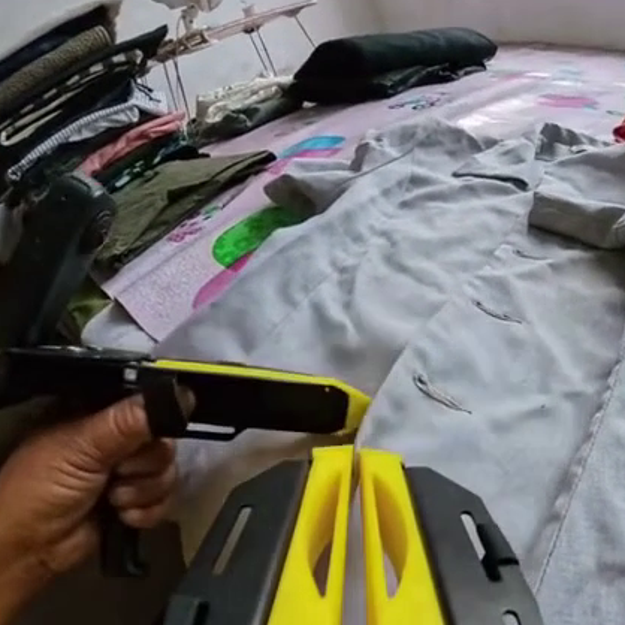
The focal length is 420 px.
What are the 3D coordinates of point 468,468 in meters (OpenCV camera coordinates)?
(0.076, 0.072, 0.183)

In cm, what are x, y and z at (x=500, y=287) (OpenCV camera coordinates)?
(13.1, -2.3, 28.5)

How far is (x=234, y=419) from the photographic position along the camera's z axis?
0.186m

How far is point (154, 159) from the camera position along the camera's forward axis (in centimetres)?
90.8

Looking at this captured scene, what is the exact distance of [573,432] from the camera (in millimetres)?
178

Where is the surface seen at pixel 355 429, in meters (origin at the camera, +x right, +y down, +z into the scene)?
(0.022, 0.060, 0.212)

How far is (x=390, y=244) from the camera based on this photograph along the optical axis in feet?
1.255

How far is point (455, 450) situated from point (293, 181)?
0.368 m

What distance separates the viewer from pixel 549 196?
1.091 feet

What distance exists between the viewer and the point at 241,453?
0.237 metres

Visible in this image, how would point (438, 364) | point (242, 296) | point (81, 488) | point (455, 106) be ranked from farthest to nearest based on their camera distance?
point (455, 106) > point (242, 296) > point (438, 364) > point (81, 488)

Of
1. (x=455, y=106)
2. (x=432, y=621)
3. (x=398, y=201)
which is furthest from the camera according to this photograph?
(x=455, y=106)

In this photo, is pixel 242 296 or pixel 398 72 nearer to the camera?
pixel 242 296

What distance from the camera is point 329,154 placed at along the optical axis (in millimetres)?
725

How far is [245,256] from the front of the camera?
1.555 feet

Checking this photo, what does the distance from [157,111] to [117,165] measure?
142mm

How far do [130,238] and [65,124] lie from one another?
38.7 cm

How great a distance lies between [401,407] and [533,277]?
0.510 ft

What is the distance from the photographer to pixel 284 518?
0.269ft

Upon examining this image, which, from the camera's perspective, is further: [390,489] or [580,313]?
[580,313]

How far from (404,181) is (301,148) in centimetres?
42.0

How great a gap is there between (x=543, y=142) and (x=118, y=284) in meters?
0.590

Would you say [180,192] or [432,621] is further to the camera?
[180,192]
